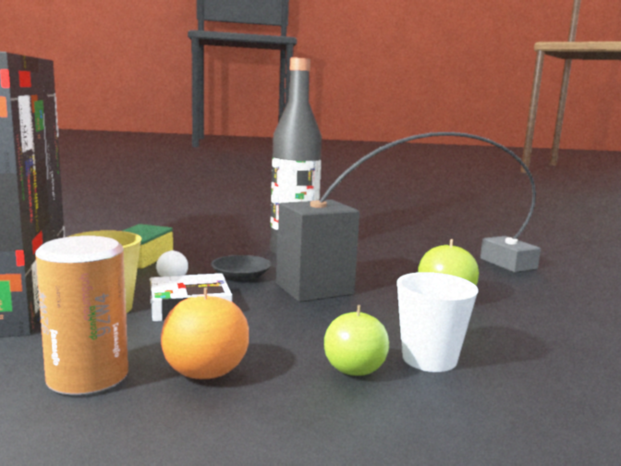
**Question:** Checking: how far is the bottle at <296, 148> from my camera right now? I need it in millimeters. Return JSON.
**Answer:** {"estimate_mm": 857}

**Question:** Not the pixel distance, the real one: how far is the box at <2, 181> from the bowl at <240, 266>? I need it in millimeters. Return JSON.
**Answer:** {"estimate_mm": 345}

**Question:** Based on this photo, what's the distance between the cup at <433, 319> and the bottle at <296, 148>? I need it in millimeters. Return JSON.
**Answer:** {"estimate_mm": 418}

**Question:** Which object has the greater depth, the bowl at <240, 266> or the point at <200, 366>? Return JSON.
**Answer:** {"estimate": "bowl at <240, 266>"}

**Question:** Has the cup at <433, 319> got more than 900 mm of space between it and the camera? Return JSON.
**Answer:** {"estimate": false}

**Question:** What's the depth to the point at <257, 145>? I need it in millimeters. Return JSON.
**Answer:** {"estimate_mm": 2561}

**Question:** Tell me the distance from the viewpoint to the box at <2, 181>. I need it in millimeters. Return JSON.
**Answer:** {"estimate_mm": 545}

